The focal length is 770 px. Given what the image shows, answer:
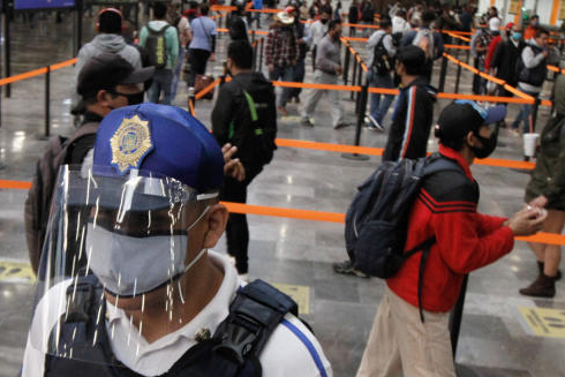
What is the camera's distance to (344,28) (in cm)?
2657

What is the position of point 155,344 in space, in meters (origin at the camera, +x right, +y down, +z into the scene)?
(-0.25, 0.30, 1.46)

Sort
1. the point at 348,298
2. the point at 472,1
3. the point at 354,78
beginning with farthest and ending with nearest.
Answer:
the point at 472,1
the point at 354,78
the point at 348,298

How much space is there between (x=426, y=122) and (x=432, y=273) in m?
3.26

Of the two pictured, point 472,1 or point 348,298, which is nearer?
point 348,298

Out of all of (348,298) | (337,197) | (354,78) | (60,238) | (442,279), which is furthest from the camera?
(354,78)

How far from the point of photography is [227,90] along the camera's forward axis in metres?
6.02

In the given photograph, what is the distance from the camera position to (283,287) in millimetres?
6336

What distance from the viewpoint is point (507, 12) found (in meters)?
46.7

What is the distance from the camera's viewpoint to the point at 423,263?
11.8 ft

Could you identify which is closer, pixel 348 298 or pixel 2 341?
pixel 2 341

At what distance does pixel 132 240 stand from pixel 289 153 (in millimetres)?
10119

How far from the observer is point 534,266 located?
298 inches

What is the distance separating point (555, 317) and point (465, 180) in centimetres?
328

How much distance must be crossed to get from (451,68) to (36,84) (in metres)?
14.5

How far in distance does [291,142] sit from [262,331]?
6.41 metres

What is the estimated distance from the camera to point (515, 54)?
14814 millimetres

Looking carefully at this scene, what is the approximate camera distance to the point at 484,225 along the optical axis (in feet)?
12.2

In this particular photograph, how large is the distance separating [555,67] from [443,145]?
473 inches

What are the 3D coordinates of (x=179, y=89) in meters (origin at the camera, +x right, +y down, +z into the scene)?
(-2.26, -2.15, 16.72)

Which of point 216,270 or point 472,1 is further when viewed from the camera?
point 472,1

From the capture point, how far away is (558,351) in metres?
5.72

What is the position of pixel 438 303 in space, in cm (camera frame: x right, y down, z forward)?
(73, 55, 367)
